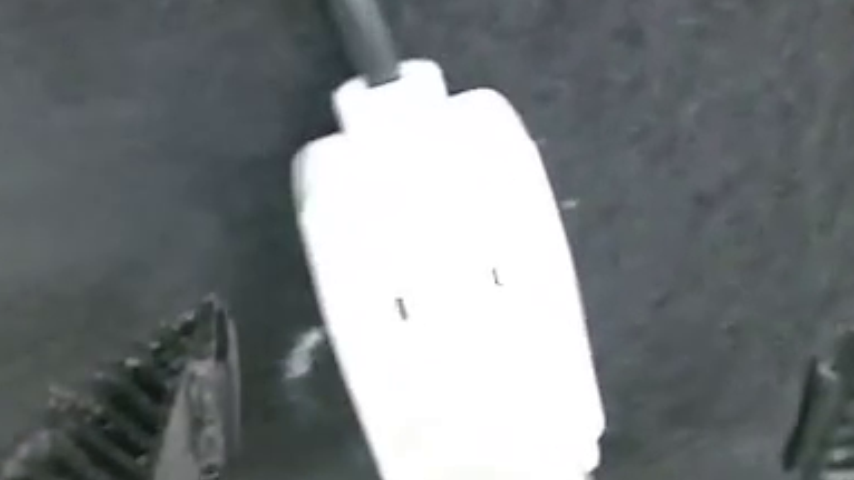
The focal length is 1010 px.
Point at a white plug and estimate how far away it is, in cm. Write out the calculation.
Location: (453, 322)
Opposite edges: (366, 437), (594, 374)
Span in pixels = √((594 − 366)² + (437 − 374)²) = 237 px
Physical span ≈ 2.9 cm
Distance from the camera = focal length × physical span ÷ span in pixels = 1010 × 2.9 ÷ 237 = 12.4 cm
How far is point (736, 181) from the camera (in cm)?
14.4
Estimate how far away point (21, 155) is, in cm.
12.8
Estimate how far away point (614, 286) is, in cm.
14.9
